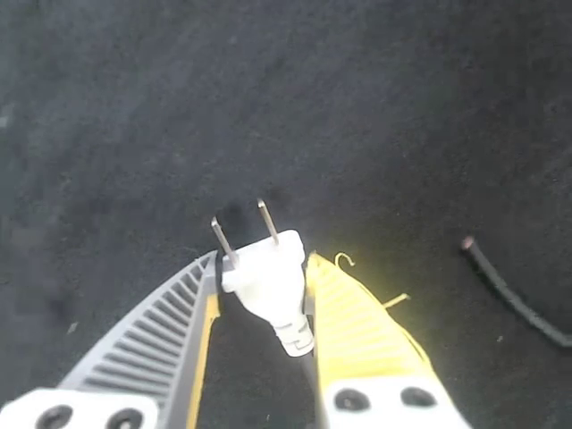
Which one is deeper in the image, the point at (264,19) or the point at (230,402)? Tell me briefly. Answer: I'd go with the point at (230,402).
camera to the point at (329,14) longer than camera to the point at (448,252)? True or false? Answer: false
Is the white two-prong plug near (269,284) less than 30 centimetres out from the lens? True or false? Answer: true
